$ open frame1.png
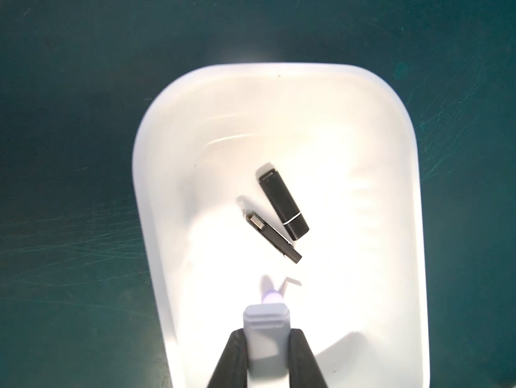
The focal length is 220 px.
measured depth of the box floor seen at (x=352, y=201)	18.7 centimetres
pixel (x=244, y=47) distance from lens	17.3 centimetres
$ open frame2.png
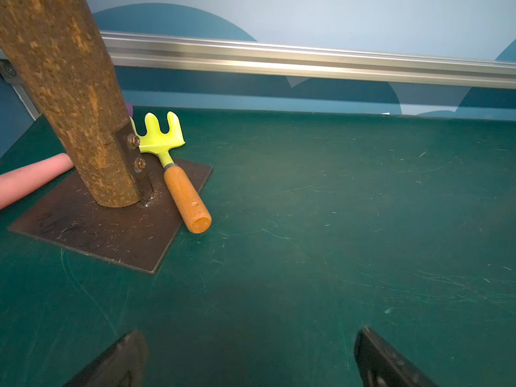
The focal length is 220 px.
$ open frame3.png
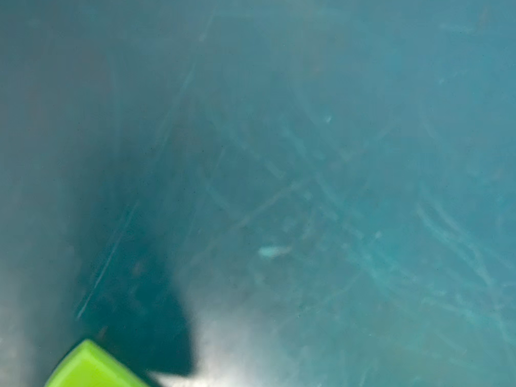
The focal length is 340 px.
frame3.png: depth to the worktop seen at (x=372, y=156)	11.9 centimetres
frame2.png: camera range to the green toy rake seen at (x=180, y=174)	22.6 centimetres
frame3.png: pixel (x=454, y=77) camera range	12.7 centimetres
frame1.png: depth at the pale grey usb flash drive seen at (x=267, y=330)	8.0 centimetres
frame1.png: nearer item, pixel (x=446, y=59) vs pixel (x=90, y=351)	Pixel (x=90, y=351)
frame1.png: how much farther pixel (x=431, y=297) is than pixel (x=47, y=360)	6.2 centimetres
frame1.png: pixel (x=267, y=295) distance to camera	18.2 centimetres
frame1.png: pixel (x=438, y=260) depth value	21.9 centimetres
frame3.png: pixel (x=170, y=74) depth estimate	9.0 centimetres
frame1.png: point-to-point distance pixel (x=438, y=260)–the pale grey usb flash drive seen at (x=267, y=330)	23.8 centimetres
